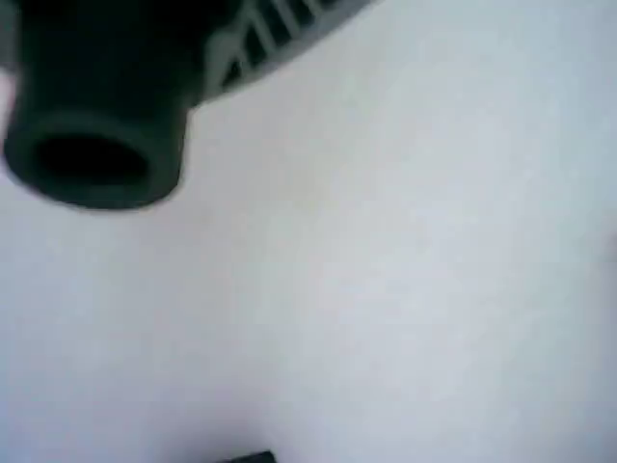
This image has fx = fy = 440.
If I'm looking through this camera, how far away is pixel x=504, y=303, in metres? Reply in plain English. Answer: Pixel x=504, y=303 sits 0.245 meters from the camera.
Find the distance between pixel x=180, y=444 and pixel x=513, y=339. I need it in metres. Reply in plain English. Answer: The real-world distance between pixel x=180, y=444 and pixel x=513, y=339 is approximately 0.197 meters.
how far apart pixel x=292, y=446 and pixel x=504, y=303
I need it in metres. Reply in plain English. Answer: Going straight from pixel x=292, y=446 to pixel x=504, y=303 covers 0.142 meters.
